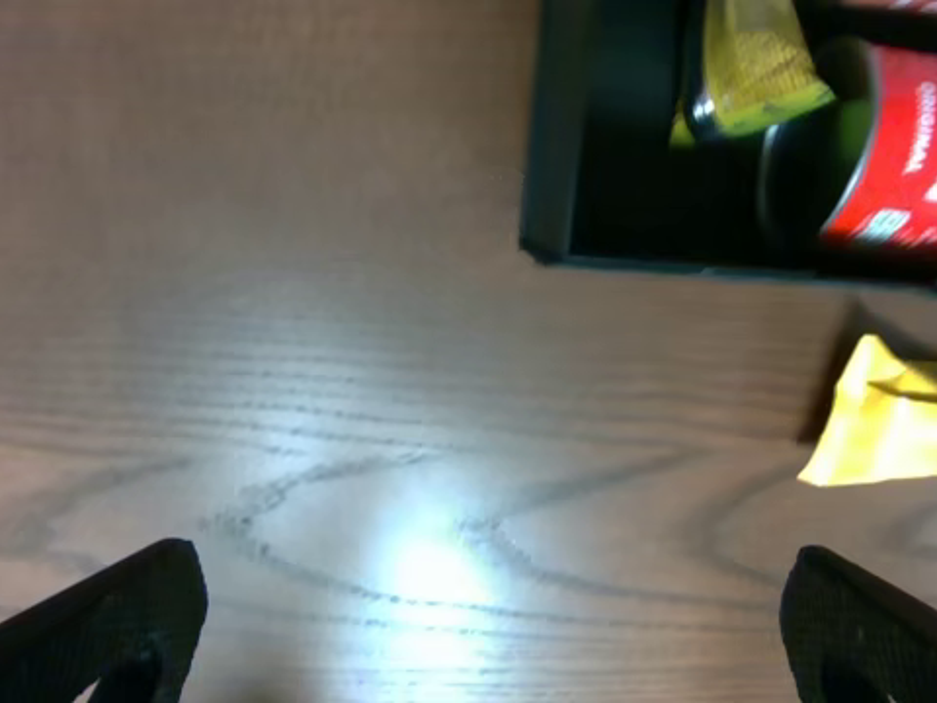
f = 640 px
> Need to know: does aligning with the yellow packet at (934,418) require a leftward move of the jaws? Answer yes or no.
no
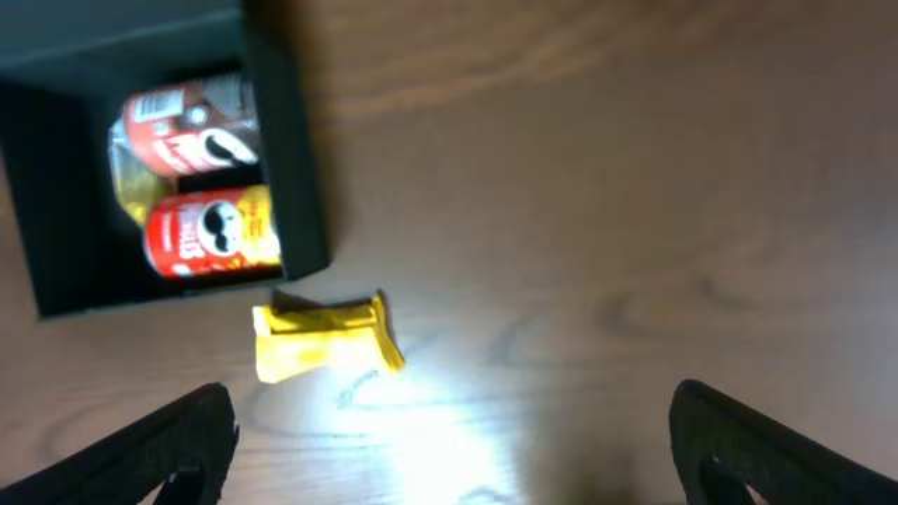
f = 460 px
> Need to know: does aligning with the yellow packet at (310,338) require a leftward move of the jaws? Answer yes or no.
yes
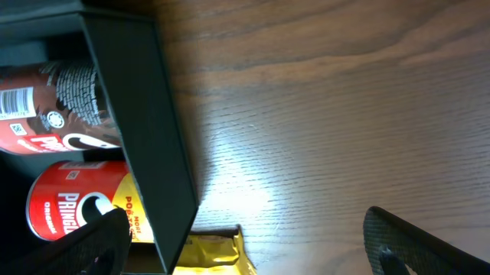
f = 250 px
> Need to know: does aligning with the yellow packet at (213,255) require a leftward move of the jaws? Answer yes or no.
yes
